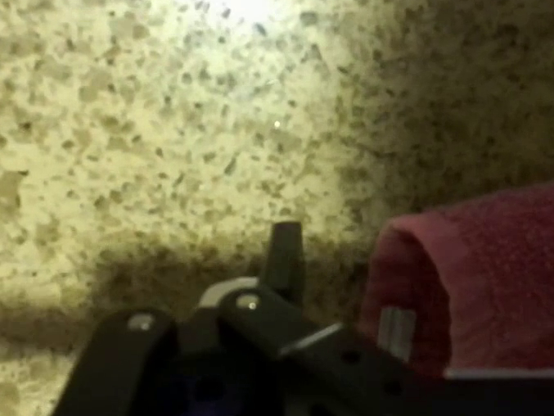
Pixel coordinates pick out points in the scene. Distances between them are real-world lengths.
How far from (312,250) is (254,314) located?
49 millimetres

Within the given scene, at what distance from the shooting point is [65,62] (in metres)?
0.153

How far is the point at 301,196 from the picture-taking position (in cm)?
15.8

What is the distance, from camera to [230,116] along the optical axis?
15.6cm

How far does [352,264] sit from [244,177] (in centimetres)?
3.7

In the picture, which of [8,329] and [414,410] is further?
[8,329]

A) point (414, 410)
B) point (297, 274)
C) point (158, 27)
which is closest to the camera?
point (414, 410)

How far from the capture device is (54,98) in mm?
154

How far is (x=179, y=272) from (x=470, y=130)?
86 mm

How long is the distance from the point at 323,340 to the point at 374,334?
0.068 metres

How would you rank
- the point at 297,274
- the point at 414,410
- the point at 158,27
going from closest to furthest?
1. the point at 414,410
2. the point at 297,274
3. the point at 158,27

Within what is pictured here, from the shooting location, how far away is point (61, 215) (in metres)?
0.157

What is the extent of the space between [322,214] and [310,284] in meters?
0.019

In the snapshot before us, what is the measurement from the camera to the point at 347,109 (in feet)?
0.513

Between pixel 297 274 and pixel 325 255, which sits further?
pixel 325 255

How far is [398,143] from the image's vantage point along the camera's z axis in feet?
0.517

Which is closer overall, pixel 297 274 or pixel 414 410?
pixel 414 410

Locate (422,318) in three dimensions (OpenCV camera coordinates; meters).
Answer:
(0.039, 0.030, 0.158)

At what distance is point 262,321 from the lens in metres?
0.111

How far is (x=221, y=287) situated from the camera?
15.5cm

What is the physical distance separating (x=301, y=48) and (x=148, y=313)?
0.079 m

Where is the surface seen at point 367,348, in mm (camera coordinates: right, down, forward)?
(14, 22, 93)

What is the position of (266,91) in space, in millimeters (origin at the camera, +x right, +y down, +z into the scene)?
(-2, -30, 155)
